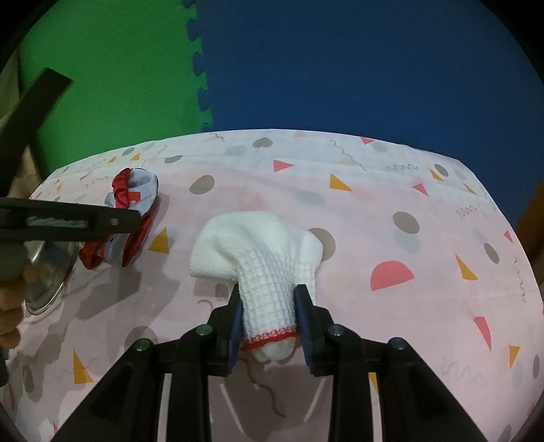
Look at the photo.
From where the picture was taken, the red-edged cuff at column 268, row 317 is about 94 millimetres away.
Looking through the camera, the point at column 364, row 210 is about 192 millimetres away.
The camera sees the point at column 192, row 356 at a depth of 61 millimetres.
